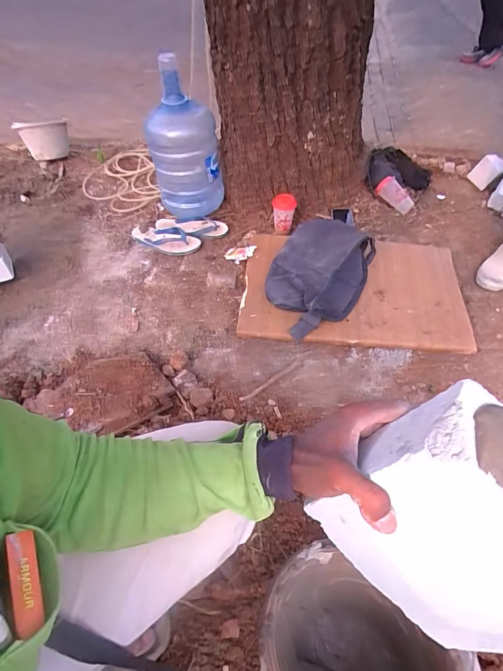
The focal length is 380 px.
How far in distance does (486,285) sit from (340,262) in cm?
49.5

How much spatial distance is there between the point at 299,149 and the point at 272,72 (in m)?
0.24

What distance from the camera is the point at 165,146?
1.38 metres

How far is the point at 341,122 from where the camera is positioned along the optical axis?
1.29 meters

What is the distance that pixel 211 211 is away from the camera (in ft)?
5.19

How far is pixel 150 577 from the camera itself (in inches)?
15.08

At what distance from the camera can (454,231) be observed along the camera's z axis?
1.47 meters

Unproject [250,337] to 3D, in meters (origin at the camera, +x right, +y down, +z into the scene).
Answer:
(-0.004, 0.007, 1.186)

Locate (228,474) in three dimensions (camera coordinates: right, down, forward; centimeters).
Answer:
(-2.2, 13.0, 35.5)

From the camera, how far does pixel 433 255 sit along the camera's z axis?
52.52 inches

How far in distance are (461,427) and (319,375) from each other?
85.7cm

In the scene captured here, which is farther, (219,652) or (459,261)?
(459,261)

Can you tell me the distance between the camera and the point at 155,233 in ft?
4.88

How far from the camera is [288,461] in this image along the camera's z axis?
351 millimetres

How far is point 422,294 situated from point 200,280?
73.0 cm

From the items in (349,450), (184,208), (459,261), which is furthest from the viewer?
(184,208)

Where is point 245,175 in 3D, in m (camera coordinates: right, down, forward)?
(-0.021, -0.613, 1.457)

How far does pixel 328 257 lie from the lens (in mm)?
1211

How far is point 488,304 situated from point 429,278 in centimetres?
19.3

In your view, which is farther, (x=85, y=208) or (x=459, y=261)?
(x=85, y=208)

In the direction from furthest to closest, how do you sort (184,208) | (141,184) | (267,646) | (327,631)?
(141,184), (184,208), (327,631), (267,646)

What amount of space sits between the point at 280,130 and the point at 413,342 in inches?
31.51

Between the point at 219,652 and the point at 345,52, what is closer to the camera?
the point at 219,652
